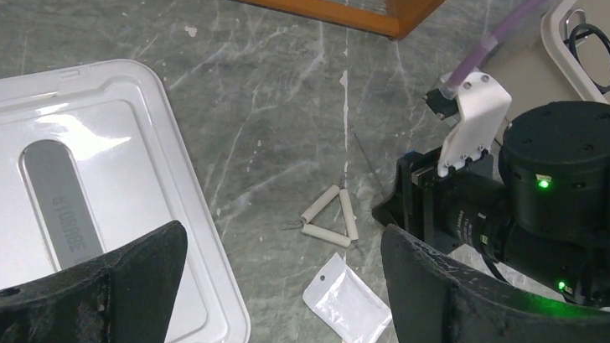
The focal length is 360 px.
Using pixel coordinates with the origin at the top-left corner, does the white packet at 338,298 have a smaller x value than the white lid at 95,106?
No.

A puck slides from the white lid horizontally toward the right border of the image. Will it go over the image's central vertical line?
Yes.

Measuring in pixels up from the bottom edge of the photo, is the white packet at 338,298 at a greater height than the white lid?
No.

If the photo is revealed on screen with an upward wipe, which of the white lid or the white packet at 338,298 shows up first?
The white packet.

